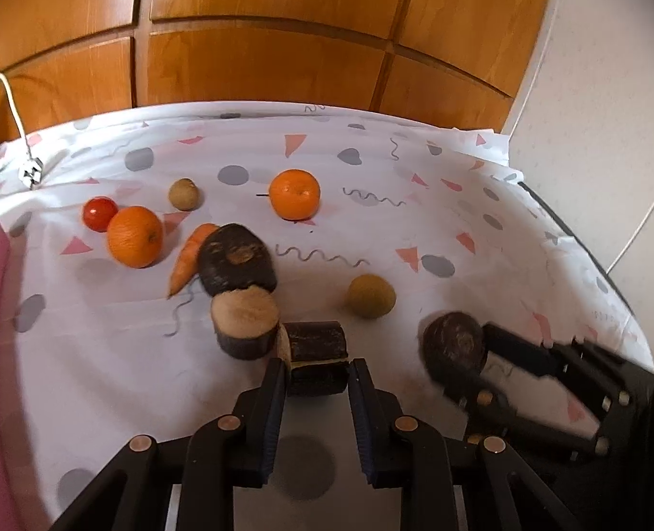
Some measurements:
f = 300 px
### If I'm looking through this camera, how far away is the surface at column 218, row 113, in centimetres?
Roughly 36.4 cm.

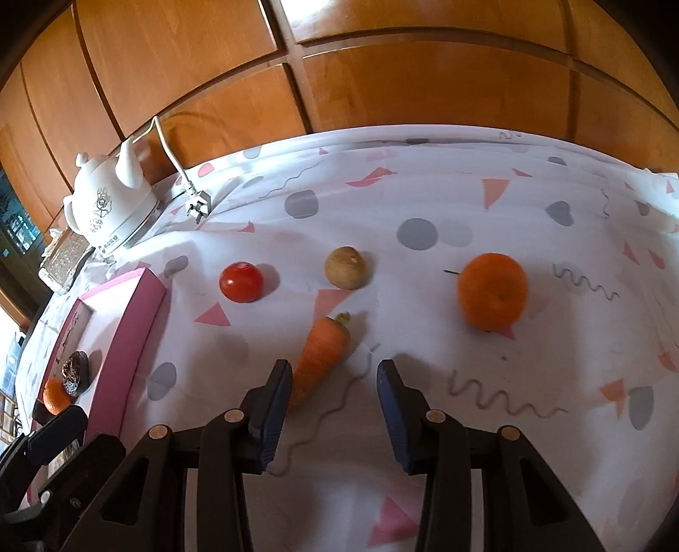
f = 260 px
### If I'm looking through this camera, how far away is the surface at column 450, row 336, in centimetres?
Roughly 13.0 cm.

